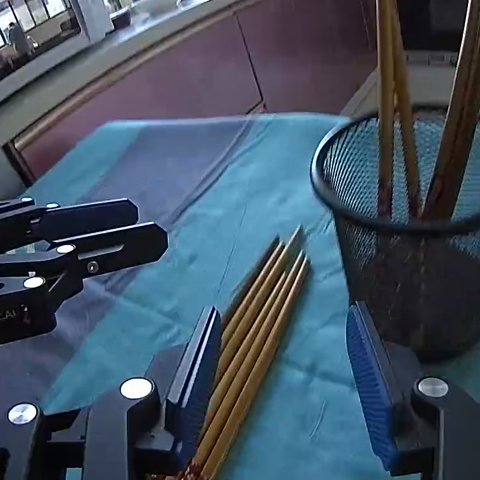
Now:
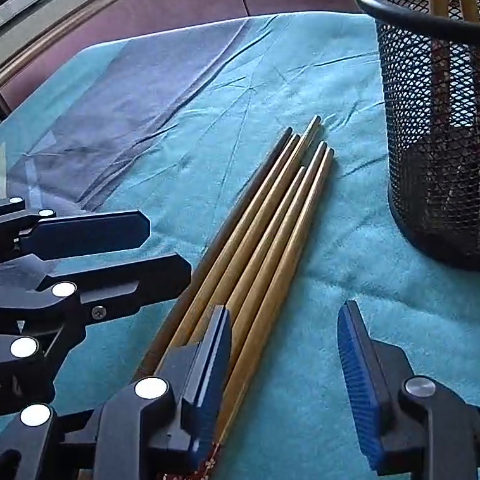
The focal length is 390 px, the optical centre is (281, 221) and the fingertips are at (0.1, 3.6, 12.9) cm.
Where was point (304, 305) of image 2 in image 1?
[278, 386]
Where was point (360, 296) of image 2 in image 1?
[319, 380]
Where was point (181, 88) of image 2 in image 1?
[190, 185]
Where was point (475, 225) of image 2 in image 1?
[411, 328]
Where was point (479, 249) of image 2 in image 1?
[413, 347]
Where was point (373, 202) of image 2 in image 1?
[336, 305]
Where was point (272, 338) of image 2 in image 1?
[252, 410]
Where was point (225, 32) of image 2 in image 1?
[230, 130]
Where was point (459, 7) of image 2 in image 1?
[401, 152]
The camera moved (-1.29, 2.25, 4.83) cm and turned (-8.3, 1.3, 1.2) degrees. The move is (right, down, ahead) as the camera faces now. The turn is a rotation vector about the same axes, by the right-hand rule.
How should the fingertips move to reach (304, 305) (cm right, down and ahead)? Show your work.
Match in image 1: (278, 386)
Lens distortion: large, but it has little effect on this depth
With the camera's turn undone = (278, 386) rotated by (8.3, -1.3, -1.2) degrees = (272, 323)
Parallax in x = 272 - 304 = -32 px
Pixels from centre = 272 - 281 = -9 px
Depth = (focal length * move right - pixels from centre * move ahead) / parallax = (390 * (-1.29) - (-9) * 4.83) / (-32) = (-503.1 - (-43.47)) / (-32) = -459.63 / (-32) = 14.4 cm
Right of the camera = (x - centre x) * depth / focal length = (304 - 281) * 14.4 / 390 = 0.8 cm
Down from the camera = (y - centre y) * depth / focal length = (305 - 221) * 14.4 / 390 = 3.1 cm
Offset = (right, down, depth) - fingertips = (0.8, 3.1, 14.4) - (0.1, 3.6, 12.9) = (0.7, -0.5, 1.5) cm
Between the fingers? no
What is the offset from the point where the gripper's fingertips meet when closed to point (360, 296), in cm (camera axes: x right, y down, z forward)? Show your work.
Match in image 1: (319, 380)
Lens distortion: large, but it has little effect on this depth
With the camera's turn undone = (319, 380) rotated by (8.3, -1.3, -1.2) degrees = (311, 316)
Parallax in x = 311 - 360 = -49 px
Pixels from centre = 311 - 281 = 30 px
Depth = (focal length * move right - pixels from centre * move ahead) / parallax = (390 * (-1.29) - 30 * 4.83) / (-49) = (-503.1 - 144.9) / (-49) = -648 / (-49) = 13.2 cm
Right of the camera = (x - centre x) * depth / focal length = (360 - 281) * 13.2 / 390 = 2.7 cm
Down from the camera = (y - centre y) * depth / focal length = (296 - 221) * 13.2 / 390 = 2.5 cm
Offset = (right, down, depth) - fingertips = (2.7, 2.5, 13.2) - (0.1, 3.6, 12.9) = (2.6, -1.1, 0.3) cm
Between the fingers? maybe
